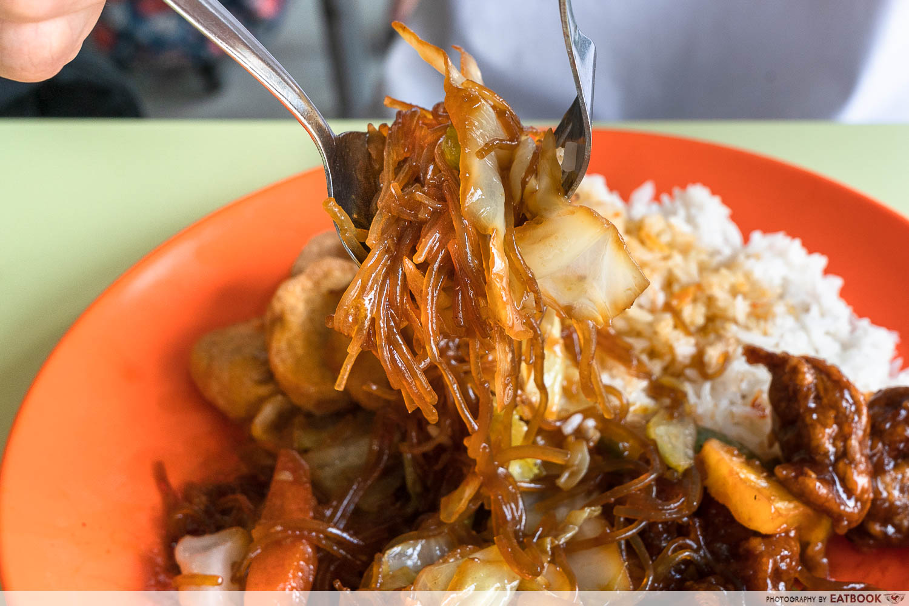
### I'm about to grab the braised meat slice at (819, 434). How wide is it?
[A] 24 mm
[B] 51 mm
A

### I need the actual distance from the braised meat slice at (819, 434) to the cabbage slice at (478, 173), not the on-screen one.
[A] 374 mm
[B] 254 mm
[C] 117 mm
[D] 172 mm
C

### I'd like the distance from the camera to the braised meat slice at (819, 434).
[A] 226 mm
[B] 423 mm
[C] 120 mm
A

